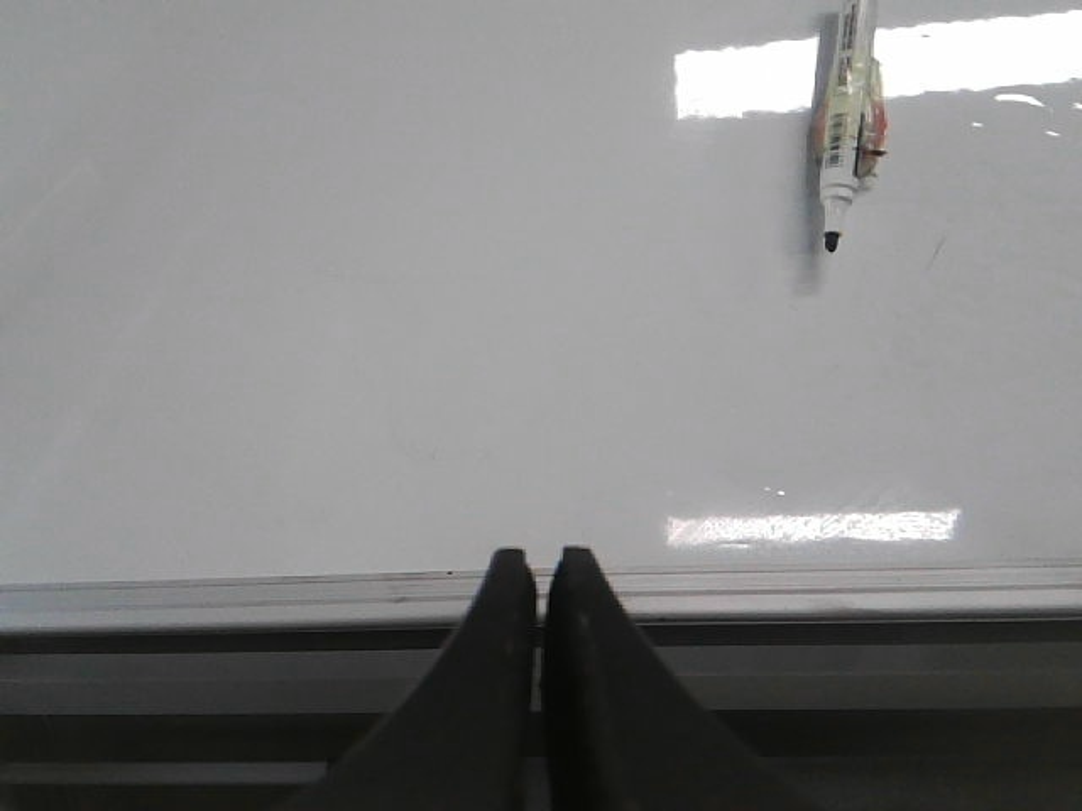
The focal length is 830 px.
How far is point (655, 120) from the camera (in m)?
0.373
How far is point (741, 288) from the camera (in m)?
0.349
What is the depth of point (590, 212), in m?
0.363
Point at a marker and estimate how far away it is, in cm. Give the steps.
Location: (851, 125)
Edge pixels: (817, 125), (885, 125)
Apparent size = 885 - 817 = 68 px
Actual size ~ 2.8 cm
Depth = focal length * actual size / apparent size = 830 * 2.8 / 68 = 34.2 cm
